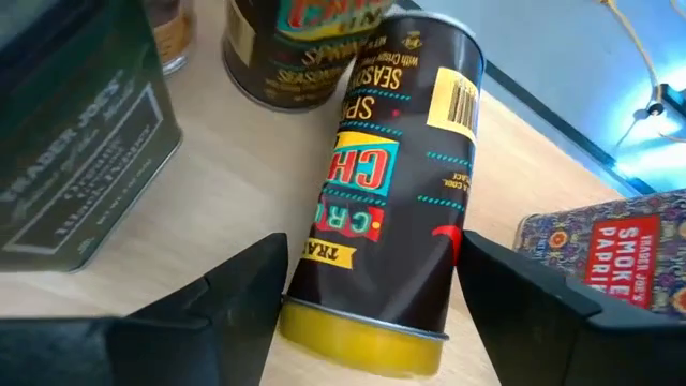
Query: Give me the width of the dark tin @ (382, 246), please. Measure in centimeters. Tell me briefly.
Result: The breadth of the dark tin @ (382, 246) is about 4.2 centimeters.
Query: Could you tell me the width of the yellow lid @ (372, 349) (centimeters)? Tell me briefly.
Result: The yellow lid @ (372, 349) is roughly 1.1 centimeters across.
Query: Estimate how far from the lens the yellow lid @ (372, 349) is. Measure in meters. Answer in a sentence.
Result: In this image, the depth of the yellow lid @ (372, 349) is roughly 0.085 meters.
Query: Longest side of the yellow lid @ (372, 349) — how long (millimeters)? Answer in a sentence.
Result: The true length of the yellow lid @ (372, 349), not its pixel size, is 44 millimeters.
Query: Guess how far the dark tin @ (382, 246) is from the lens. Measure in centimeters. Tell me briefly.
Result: The depth of the dark tin @ (382, 246) is 9.2 centimeters.
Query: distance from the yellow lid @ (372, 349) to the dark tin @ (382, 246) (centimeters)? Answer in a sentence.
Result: The actual distance between the yellow lid @ (372, 349) and the dark tin @ (382, 246) is close to 2.5 centimeters.
